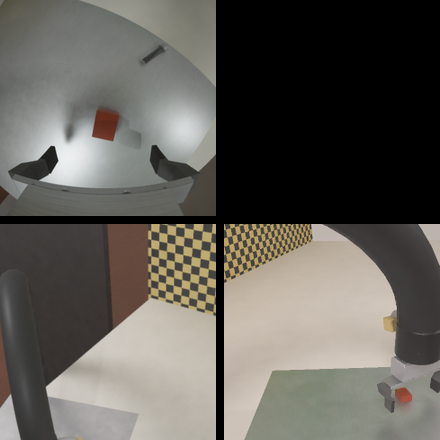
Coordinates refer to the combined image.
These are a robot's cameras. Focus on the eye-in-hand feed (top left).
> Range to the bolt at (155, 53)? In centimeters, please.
10.3 centimeters.
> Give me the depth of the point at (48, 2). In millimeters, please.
102 millimeters.
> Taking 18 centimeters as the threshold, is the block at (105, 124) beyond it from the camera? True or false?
False.
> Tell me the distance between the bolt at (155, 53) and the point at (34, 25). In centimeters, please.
14.8 centimeters.
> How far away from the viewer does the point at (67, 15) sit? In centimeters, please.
10.6 centimeters.
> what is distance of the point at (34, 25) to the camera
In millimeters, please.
109 millimeters.
